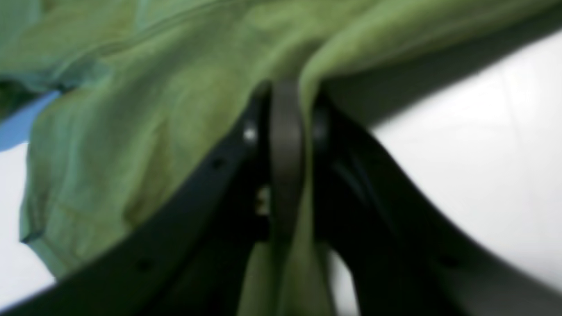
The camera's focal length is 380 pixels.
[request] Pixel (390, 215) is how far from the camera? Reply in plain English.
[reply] Seen from the camera, pixel (390, 215) lies at a depth of 6.8 centimetres.
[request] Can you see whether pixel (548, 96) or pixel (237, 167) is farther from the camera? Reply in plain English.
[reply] Of pixel (548, 96) and pixel (237, 167), the one with the larger depth is pixel (548, 96).
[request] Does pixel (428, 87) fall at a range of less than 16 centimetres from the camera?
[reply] Yes.
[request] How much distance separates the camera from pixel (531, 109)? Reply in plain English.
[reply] From the lens, pixel (531, 109) is about 10.6 centimetres away.
